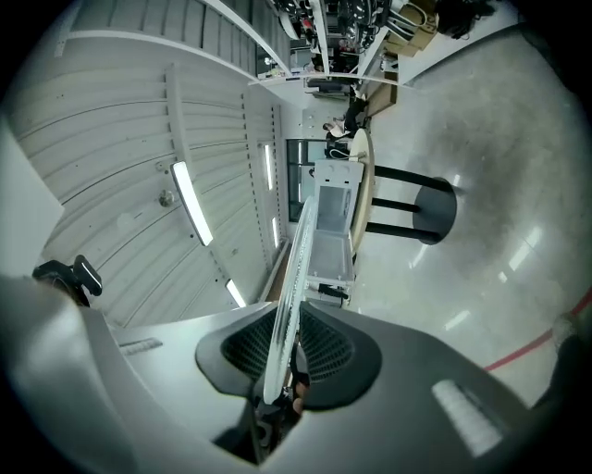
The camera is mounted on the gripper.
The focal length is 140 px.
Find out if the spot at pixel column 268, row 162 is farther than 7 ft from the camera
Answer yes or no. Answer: yes
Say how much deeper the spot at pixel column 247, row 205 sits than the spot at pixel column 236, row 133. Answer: Just about 3.4 ft.
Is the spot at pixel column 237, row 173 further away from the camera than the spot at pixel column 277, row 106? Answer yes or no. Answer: no
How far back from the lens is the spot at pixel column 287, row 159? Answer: Around 15.8 ft.
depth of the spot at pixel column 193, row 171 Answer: About 6.0 ft from the camera.
